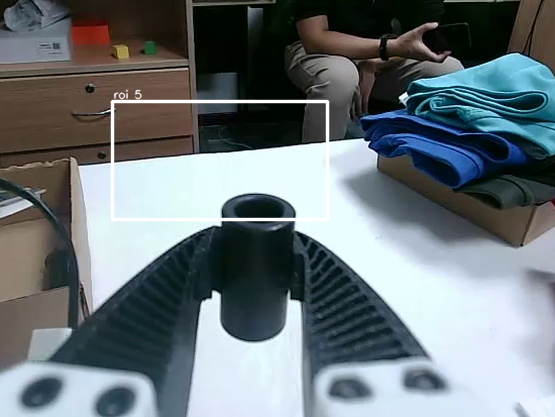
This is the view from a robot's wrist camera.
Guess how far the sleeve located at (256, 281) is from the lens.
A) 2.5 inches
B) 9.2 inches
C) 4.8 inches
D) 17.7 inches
C
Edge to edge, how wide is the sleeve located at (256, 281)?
0.8 inches
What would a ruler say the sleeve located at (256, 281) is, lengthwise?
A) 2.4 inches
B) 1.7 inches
B
